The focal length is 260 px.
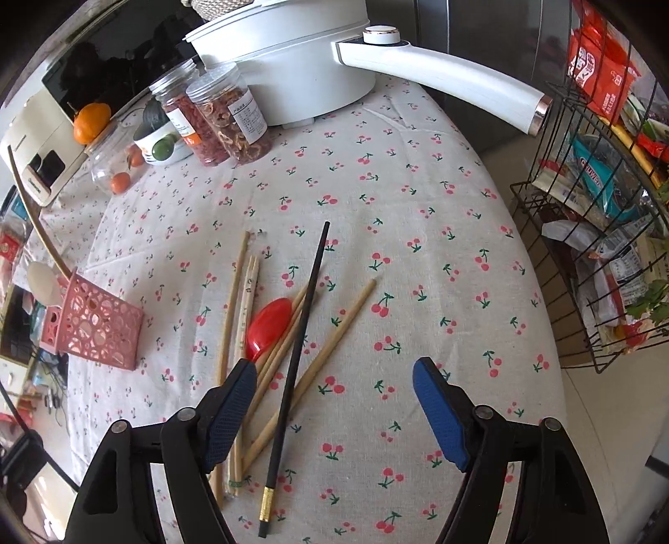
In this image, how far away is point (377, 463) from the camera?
138mm

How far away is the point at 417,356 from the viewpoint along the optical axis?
16.0 cm

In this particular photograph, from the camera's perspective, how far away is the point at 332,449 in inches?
5.78

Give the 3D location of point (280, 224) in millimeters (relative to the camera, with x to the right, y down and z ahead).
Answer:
(-50, -62, 220)

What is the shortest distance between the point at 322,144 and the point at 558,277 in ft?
1.156

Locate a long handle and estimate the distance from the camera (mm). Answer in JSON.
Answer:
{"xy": [443, 84], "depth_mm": 143}

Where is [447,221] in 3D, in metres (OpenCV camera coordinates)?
(0.090, -0.060, 0.190)

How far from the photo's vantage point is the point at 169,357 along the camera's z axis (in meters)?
0.193

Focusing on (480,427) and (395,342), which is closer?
(480,427)

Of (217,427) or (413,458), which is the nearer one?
(217,427)

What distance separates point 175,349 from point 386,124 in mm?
324

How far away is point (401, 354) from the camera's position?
16.2 cm

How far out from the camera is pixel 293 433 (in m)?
0.155

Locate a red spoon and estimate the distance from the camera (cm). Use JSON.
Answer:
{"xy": [268, 322], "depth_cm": 17.9}

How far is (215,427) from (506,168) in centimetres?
81.6

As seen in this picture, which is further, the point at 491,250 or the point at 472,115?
the point at 472,115

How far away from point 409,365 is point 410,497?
0.091 m

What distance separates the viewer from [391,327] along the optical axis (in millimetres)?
171

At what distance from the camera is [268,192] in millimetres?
237
